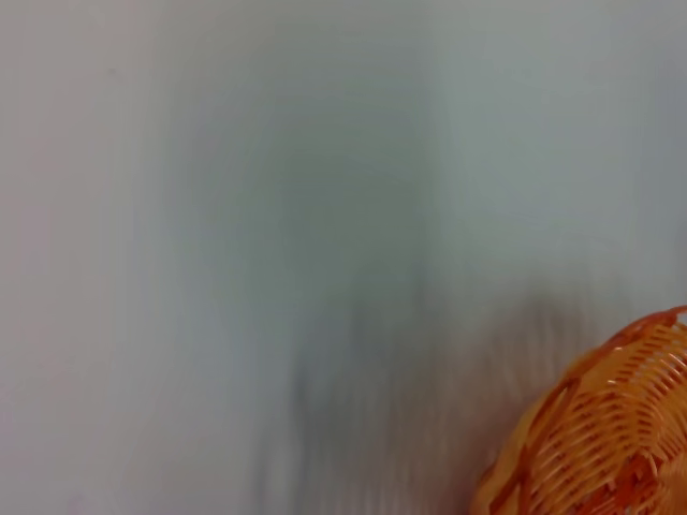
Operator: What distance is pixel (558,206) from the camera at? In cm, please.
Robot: 28.8
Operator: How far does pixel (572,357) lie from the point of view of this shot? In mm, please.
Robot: 273
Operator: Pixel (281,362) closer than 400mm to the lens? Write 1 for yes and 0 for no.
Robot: 1
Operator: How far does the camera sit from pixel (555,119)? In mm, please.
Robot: 299
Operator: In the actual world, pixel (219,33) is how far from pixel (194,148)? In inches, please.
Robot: 1.5
